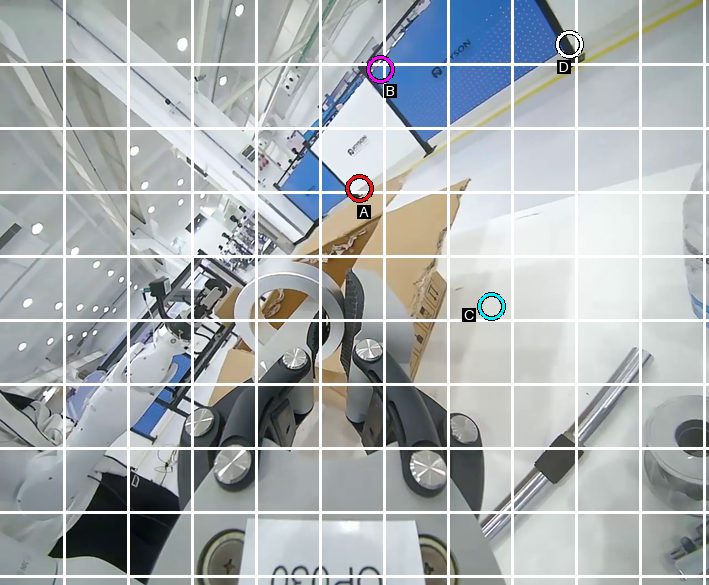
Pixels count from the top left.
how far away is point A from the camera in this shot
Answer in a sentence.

Point A sits about 4.22m away.

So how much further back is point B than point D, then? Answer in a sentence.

Point B is farther by 0.90m.

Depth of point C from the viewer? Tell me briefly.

Around 0.33m.

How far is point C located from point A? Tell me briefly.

About 4.19m apart.

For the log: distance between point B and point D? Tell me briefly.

Somewhere around 1.67m.

